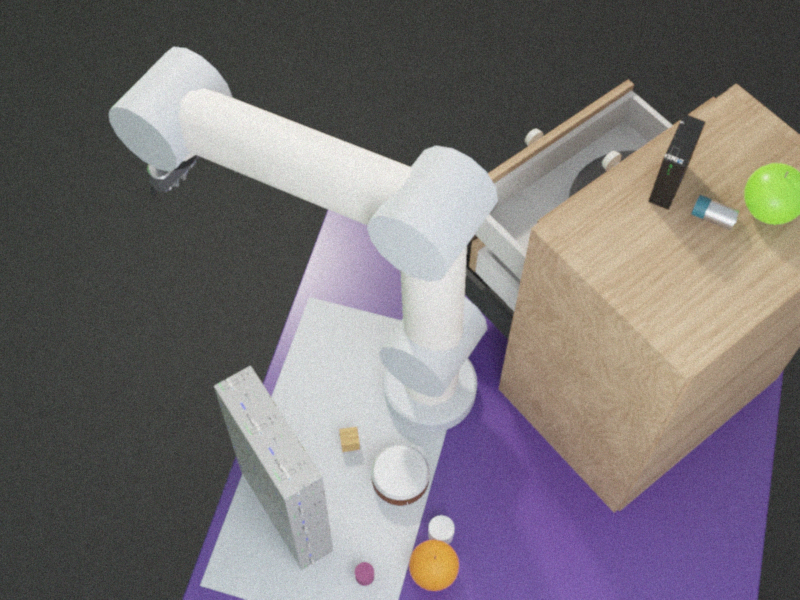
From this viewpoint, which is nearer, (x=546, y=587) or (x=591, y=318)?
(x=591, y=318)

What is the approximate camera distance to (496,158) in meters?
2.762

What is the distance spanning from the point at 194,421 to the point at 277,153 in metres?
1.204

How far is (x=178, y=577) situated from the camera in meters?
2.229

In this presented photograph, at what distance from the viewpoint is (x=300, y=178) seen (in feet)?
4.312

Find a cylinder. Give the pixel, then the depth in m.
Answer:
(441, 529), 1.559 m

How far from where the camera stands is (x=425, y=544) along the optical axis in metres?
1.524

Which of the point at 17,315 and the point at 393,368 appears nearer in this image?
the point at 393,368

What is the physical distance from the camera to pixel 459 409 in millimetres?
1647

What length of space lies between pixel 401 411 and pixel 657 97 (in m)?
1.555

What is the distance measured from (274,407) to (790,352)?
30.12 inches

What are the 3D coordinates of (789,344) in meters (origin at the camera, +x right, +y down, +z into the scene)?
(0.544, 0.062, 1.536)

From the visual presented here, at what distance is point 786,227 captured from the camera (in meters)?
1.317

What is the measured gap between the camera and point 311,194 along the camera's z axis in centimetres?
132.1

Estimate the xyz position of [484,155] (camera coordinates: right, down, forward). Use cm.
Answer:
(21.3, -36.3, 276.7)

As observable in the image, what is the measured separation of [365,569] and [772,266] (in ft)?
2.247

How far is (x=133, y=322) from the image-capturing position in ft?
8.269

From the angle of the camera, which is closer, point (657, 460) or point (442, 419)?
point (657, 460)
